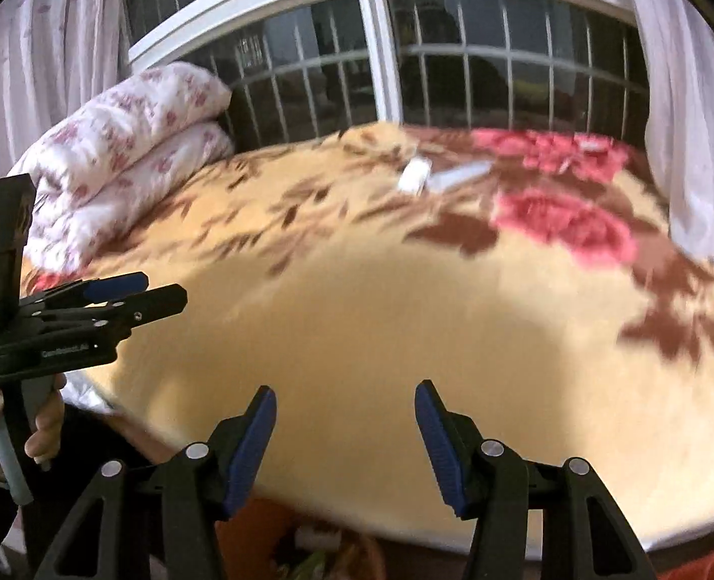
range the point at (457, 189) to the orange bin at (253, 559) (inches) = 25.4
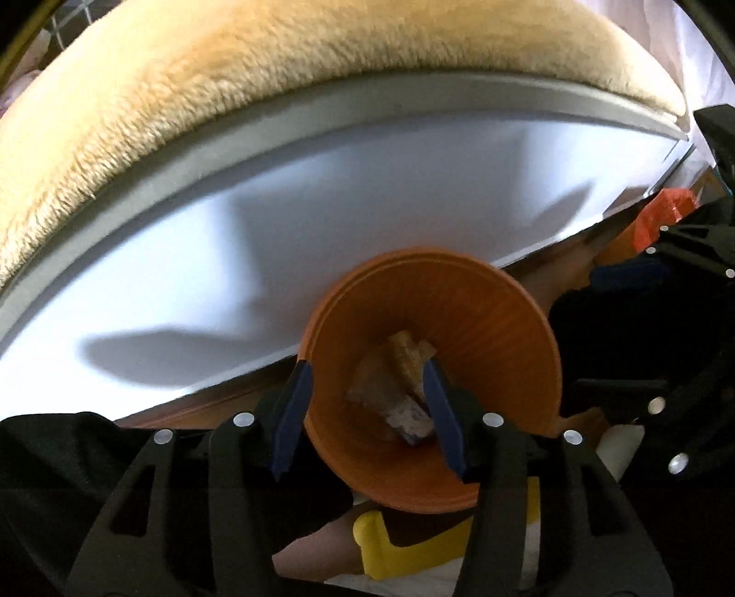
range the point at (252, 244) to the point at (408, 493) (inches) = 9.0
